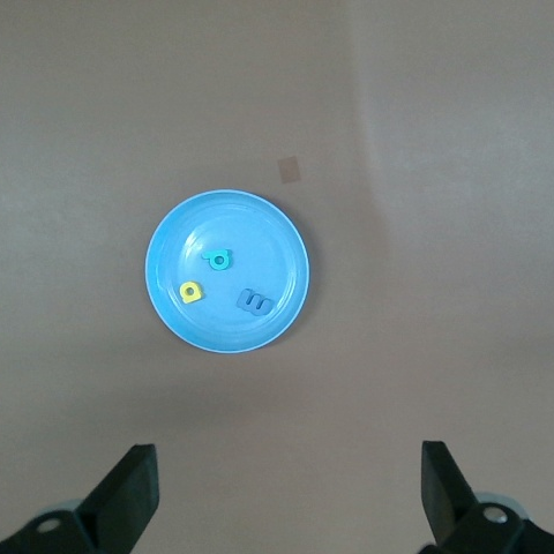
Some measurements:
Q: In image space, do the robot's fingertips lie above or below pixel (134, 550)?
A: above
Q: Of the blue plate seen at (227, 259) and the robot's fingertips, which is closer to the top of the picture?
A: the blue plate seen at (227, 259)
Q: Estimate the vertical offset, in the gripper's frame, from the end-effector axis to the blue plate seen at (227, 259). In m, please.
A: 0.056m up
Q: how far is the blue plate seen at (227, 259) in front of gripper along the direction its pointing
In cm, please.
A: roughly 39.6cm
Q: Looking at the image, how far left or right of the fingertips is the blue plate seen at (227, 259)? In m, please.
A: 0.104m left
